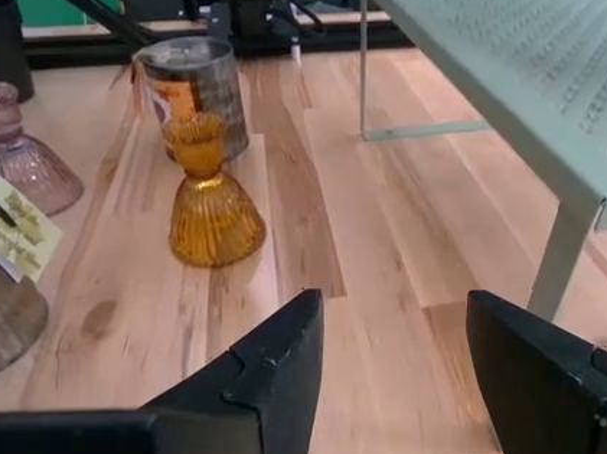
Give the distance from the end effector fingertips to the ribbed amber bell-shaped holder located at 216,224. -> 23.8 cm
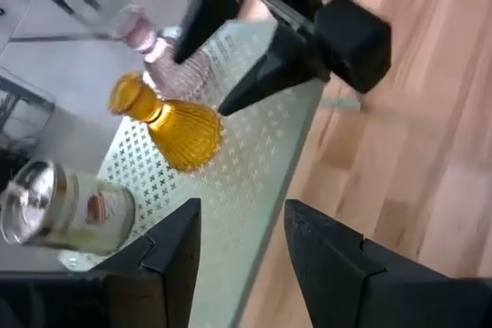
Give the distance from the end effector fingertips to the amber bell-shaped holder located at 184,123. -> 16.4 cm
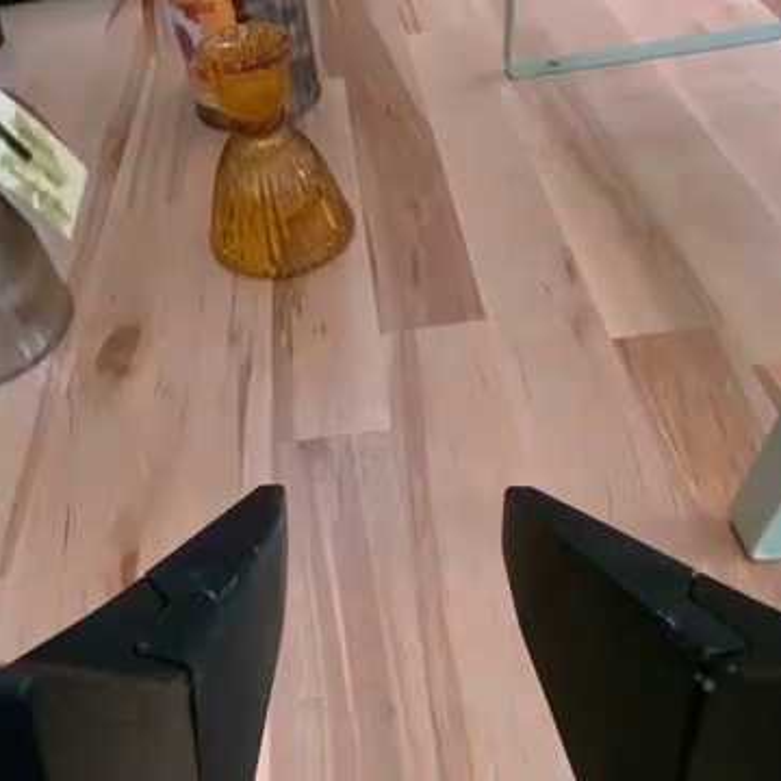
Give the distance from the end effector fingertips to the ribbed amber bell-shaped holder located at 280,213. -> 22.5 cm
